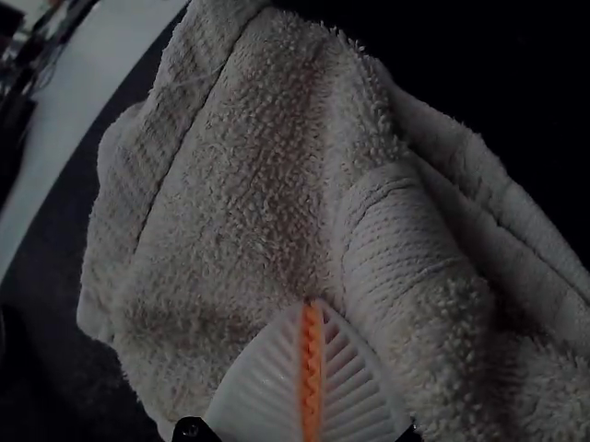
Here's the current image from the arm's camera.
How far back from the lens is the point at x=66, y=235?
(1) 29.5 cm
(2) 205.4 cm
(3) 56.3 cm
(4) 107.5 cm
-> 1
What is the distance between the point at x=65, y=362 and the point at x=27, y=417, measured point to point?
(1) 6.6 cm
(2) 4.3 cm
(3) 2.8 cm
-> 1
How distant is the point at x=95, y=166 from the point at x=82, y=243?
(1) 4.0 cm
(2) 6.4 cm
(3) 2.6 cm
-> 2
